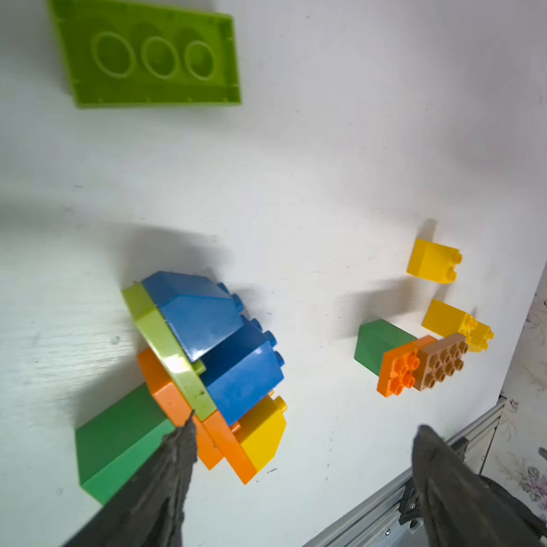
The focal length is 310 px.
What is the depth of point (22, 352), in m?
0.13
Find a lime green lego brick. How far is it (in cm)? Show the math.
Pixel: (146, 55)
Edge pixels: (62, 52), (235, 49)
Size in pixels = √((235 − 62)² + (52 − 49)²) = 173 px
True size ≈ 6.3 cm
Depth = focal length × true size ÷ size in pixels = 310 × 6.3 ÷ 173 = 11.3 cm
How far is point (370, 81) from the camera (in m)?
0.20
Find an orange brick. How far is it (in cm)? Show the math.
Pixel: (400, 360)
Edge pixels: (385, 396), (413, 341)
Size in pixels = √((413 − 385)² + (396 − 341)²) = 62 px
True size ≈ 4.7 cm
Depth = focal length × true size ÷ size in pixels = 310 × 4.7 ÷ 62 = 23.5 cm
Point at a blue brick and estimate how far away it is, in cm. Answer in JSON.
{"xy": [198, 307], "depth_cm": 13.5}
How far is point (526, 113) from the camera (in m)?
0.36
